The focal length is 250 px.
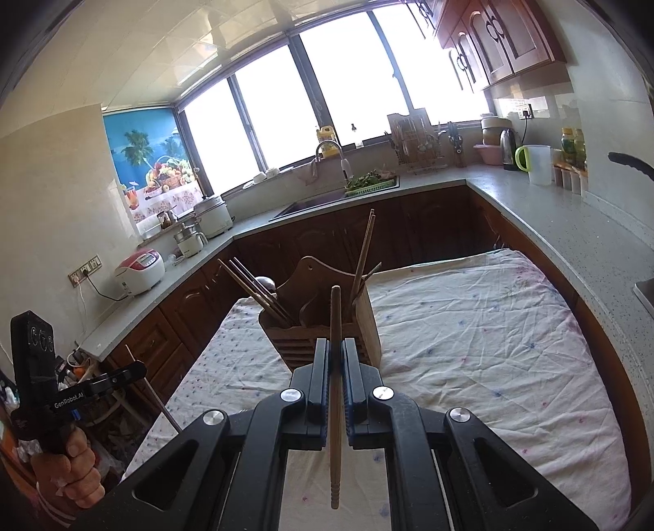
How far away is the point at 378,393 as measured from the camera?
76mm

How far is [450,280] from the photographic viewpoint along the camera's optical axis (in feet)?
1.622

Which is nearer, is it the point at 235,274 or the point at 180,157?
the point at 235,274

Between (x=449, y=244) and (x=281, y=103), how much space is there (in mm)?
1713

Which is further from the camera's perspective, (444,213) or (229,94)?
(229,94)

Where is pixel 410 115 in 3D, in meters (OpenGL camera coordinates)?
(0.486, 1.024, -1.269)

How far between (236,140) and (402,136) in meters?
1.492

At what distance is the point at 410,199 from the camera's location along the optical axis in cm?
117.1

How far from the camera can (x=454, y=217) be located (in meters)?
1.148

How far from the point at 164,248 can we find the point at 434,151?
1.966 m

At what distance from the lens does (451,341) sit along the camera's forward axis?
14.17 inches

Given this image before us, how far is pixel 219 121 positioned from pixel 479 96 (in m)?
2.223

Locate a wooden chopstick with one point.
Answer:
(335, 409)

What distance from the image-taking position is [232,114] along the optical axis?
5.838 ft

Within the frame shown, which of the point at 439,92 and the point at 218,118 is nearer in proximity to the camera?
the point at 439,92

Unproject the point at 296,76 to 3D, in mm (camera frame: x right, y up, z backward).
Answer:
(-285, 1645, -1530)

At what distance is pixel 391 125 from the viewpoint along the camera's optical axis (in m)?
1.364

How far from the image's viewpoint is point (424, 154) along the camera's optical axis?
1336mm
